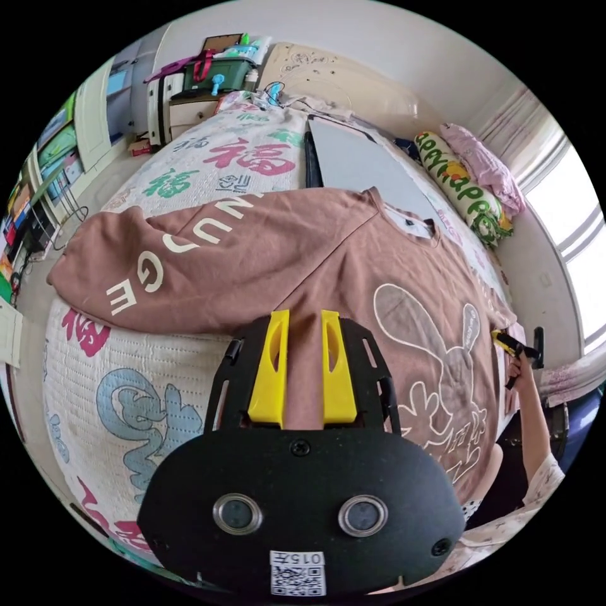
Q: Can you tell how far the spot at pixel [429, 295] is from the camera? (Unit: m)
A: 0.299 m
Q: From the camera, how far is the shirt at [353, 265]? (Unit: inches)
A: 10.2 in
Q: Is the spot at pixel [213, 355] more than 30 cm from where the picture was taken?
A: No
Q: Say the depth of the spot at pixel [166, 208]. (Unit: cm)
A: 22.8 cm
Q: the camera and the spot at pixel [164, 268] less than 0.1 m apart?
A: No
